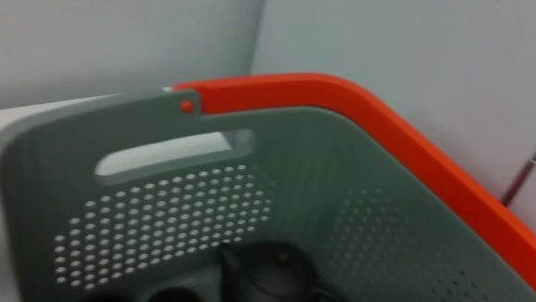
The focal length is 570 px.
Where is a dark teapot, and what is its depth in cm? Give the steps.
Pixel: (268, 277)
Edge pixels: (222, 290), (322, 283)
Size in pixels = √((322 − 222)² + (290 − 283)²) = 100 px
Real size ≈ 8.0 cm
Distance = focal length × real size / size in pixels = 570 × 8.0 / 100 = 45.6 cm
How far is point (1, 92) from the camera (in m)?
0.594
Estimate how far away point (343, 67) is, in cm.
59.1
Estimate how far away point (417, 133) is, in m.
0.377
